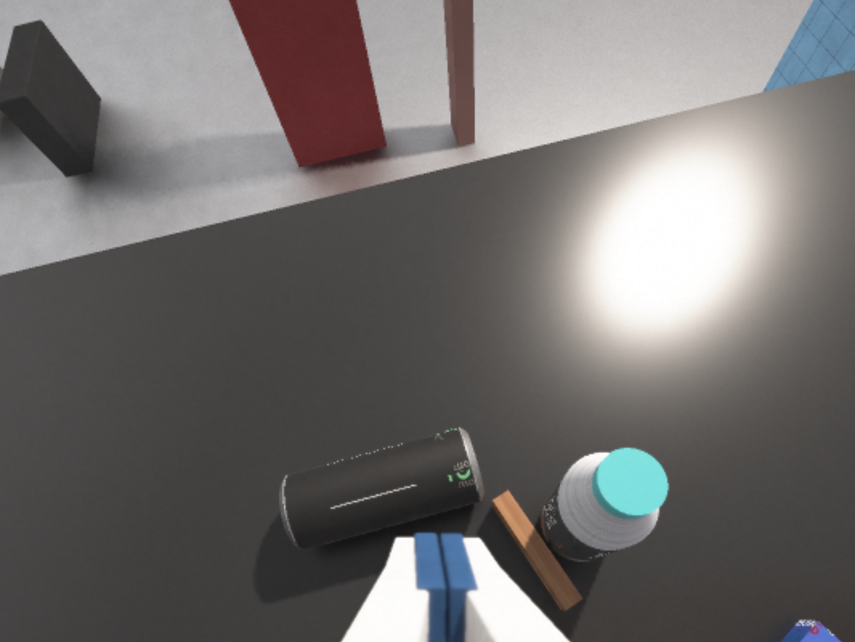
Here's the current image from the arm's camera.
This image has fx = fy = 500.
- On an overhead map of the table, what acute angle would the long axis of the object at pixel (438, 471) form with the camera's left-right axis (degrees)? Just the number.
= 14
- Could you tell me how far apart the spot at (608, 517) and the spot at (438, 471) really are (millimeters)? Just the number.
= 118
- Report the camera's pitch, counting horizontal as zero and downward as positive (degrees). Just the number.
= 59
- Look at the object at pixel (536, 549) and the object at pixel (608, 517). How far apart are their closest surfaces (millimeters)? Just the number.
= 5
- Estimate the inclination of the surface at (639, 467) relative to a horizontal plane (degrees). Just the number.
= 0
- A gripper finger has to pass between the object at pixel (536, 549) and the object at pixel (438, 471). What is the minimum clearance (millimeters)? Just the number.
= 7
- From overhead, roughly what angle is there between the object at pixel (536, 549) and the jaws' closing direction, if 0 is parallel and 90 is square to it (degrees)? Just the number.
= 58
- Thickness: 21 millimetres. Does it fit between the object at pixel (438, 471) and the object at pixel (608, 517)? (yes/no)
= Yes.
